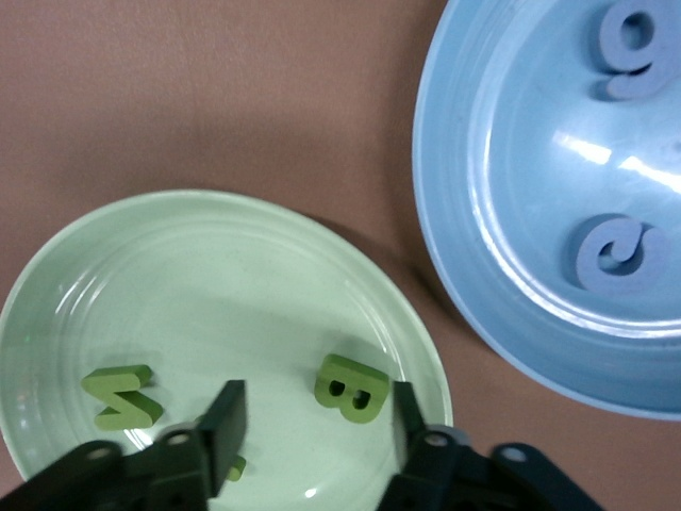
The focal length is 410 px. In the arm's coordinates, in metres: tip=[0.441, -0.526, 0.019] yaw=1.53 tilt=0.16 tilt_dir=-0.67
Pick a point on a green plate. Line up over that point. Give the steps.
Green plate: pixel (211, 287)
Spot straight below the gripper: (323, 394)
Offset right in the picture ≈ -0.050 m
Offset up in the picture ≈ 0.046 m
Picture right, in the arm's axes = (cos(yaw), sin(yaw)) = (cos(1.53), sin(1.53)) = (0.041, 0.999)
Picture up, in the arm's axes = (-sin(yaw), cos(yaw)) = (-0.999, 0.041)
Move = offset right * picture right + offset up * picture up = -0.050 * (0.041, 0.999) + 0.046 * (-0.999, 0.041) = (-0.048, -0.048) m
Goal = tip + move = (0.441, -0.526) + (-0.048, -0.048) = (0.393, -0.574) m
Distance to move = sqrt((-0.048)^2 + (-0.048)^2) = 0.068 m
Lined up before the move (within 0.02 m)? 0.068 >= 0.02, so no
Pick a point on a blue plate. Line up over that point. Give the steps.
Blue plate: pixel (530, 159)
Spot straight below the gripper: (323, 394)
Offset right in the picture ≈ 0.080 m
Offset up in the picture ≈ 0.098 m
Picture right, in the arm's axes = (cos(yaw), sin(yaw)) = (cos(1.53), sin(1.53)) = (0.041, 0.999)
Picture up, in the arm's axes = (-sin(yaw), cos(yaw)) = (-0.999, 0.041)
Move = offset right * picture right + offset up * picture up = 0.080 * (0.041, 0.999) + 0.098 * (-0.999, 0.041) = (-0.095, 0.084) m
Goal = tip + move = (0.441, -0.526) + (-0.095, 0.084) = (0.346, -0.442) m
Distance to move = sqrt((-0.095)^2 + 0.084^2) = 0.127 m
Lined up before the move (within 0.02 m)? 0.127 >= 0.02, so no
